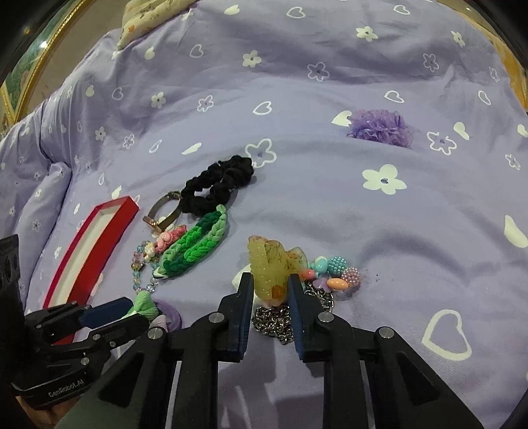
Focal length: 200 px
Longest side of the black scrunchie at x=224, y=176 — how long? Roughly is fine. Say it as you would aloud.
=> nine centimetres
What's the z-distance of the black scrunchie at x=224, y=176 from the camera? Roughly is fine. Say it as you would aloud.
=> twenty centimetres
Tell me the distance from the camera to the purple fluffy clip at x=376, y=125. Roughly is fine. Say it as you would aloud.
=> eighteen centimetres
